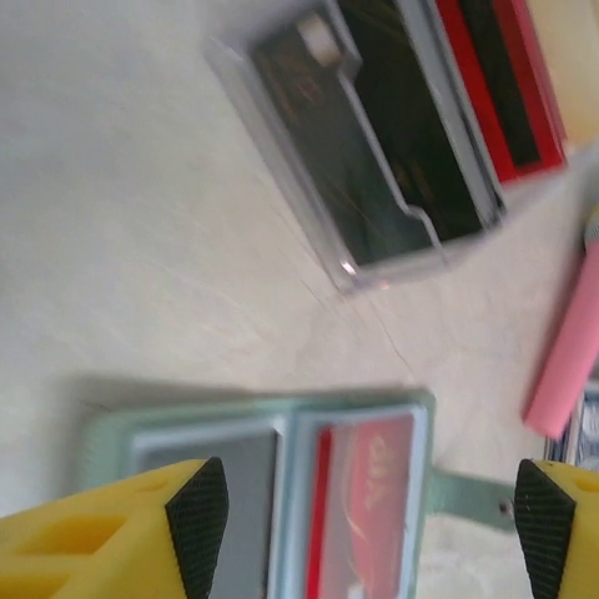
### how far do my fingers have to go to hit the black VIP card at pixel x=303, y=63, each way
Left by 2.1 cm, up by 7.2 cm and forward by 11.1 cm.

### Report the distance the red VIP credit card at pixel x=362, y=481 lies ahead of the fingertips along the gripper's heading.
About 8.1 cm.

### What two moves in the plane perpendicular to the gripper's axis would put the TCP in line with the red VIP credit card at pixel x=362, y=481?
Left by 0.3 cm and down by 8.3 cm.

